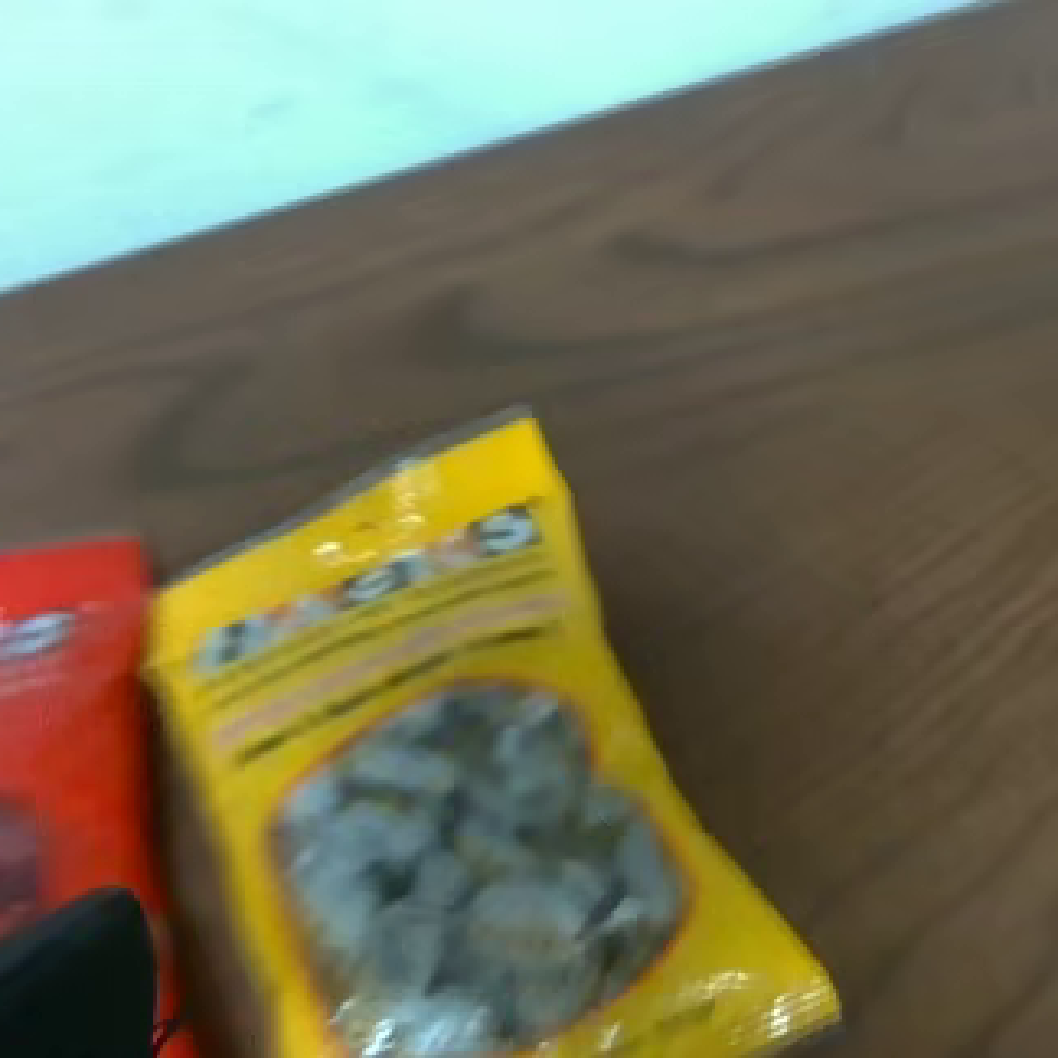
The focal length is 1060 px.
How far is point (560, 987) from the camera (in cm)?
21.7
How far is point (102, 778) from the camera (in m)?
0.239
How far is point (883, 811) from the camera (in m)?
0.265
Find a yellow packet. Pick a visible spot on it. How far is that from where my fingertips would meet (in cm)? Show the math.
Where the fingertips would meet: pixel (650, 971), depth: about 9.5 cm
Yellow packet: pixel (520, 961), depth: about 21.9 cm
Forward = object depth - fingertip depth = 21.9 - 9.5 = 12.4 cm
Right of the fingertips: about -2.7 cm
Down from the fingertips: about 4.4 cm
Straight-line distance = sqrt(forward^2 + right^2 + down^2) = sqrt(12.4^2 + (-2.7)^2 + 4.4^2) = 13.4 cm
